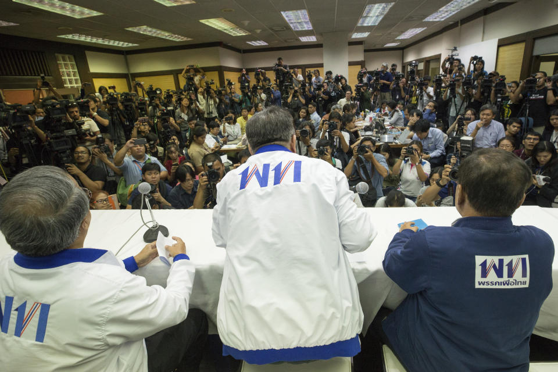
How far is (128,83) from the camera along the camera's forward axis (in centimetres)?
1060

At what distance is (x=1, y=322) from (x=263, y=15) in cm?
689

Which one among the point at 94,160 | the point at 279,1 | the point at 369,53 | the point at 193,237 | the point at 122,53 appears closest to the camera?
the point at 193,237

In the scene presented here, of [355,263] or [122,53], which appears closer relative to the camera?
[355,263]

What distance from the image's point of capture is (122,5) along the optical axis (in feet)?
15.9

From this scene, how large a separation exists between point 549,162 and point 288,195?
10.1 feet

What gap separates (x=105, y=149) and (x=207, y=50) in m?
8.24

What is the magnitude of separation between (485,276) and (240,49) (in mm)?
12734

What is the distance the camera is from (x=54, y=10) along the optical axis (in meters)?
4.88

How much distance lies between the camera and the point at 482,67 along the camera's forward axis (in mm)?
5496

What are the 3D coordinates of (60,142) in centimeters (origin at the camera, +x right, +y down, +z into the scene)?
(-201, -40, 262)

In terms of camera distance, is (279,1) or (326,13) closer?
(279,1)

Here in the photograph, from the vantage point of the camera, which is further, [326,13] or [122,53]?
[122,53]

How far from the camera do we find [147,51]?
10.1 meters

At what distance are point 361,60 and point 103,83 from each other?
33.4ft

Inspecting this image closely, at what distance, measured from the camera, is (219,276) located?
50.7 inches

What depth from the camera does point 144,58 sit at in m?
10.3

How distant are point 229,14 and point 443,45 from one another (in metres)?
8.04

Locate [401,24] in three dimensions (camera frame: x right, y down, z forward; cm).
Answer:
(363, -478, 841)

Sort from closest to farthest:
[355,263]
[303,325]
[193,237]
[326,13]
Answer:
[303,325] → [355,263] → [193,237] → [326,13]

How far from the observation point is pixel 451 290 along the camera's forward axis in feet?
2.84

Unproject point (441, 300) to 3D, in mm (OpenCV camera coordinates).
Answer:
(510, 358, 893)

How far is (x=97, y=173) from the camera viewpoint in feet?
9.46
